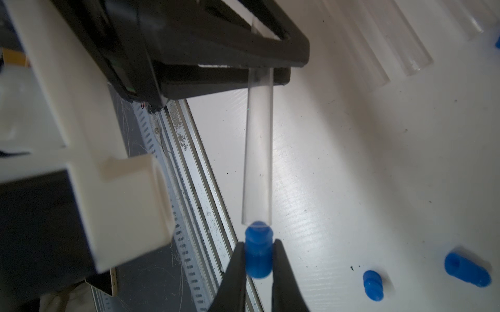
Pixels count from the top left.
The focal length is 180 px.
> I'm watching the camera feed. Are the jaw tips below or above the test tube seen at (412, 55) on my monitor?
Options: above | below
below
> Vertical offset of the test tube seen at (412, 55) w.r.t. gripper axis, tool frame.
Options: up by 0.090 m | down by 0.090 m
up by 0.090 m
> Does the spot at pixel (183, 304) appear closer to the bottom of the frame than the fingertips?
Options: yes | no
yes
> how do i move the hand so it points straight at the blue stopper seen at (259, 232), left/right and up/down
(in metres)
right by 0.002 m, then up by 0.016 m
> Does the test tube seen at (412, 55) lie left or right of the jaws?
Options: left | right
right
